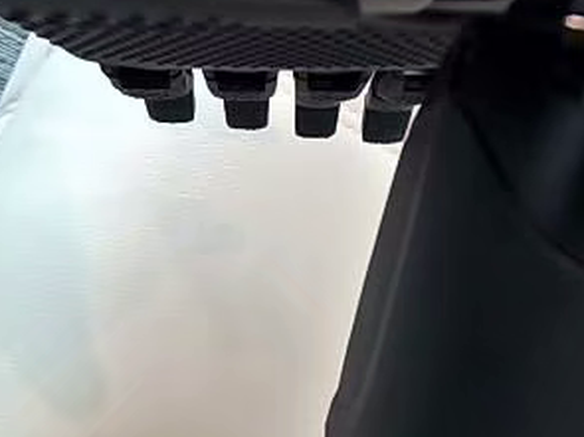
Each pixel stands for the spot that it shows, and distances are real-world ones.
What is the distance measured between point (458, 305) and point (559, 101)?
22 millimetres

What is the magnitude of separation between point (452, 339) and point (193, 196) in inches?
10.56

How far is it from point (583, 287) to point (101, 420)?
0.276 meters

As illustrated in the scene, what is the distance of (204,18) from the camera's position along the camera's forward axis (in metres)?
0.065

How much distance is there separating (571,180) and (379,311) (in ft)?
0.095

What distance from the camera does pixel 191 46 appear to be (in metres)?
0.082

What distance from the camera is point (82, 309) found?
283 millimetres

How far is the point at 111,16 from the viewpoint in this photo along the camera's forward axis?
0.212 ft

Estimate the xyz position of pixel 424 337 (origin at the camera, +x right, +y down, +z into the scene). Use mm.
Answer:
(14, 12, 62)

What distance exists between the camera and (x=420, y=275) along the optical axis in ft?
0.202

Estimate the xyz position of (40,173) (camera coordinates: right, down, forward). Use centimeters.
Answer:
(-11.3, -2.0, 26.4)

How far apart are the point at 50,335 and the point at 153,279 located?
5.4cm

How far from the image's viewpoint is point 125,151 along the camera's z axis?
291 millimetres

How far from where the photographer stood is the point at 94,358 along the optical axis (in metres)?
0.286

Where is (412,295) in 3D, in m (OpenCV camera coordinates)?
(0.013, 0.008, 0.063)

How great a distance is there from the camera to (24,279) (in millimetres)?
265

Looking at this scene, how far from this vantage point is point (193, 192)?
1.039 feet
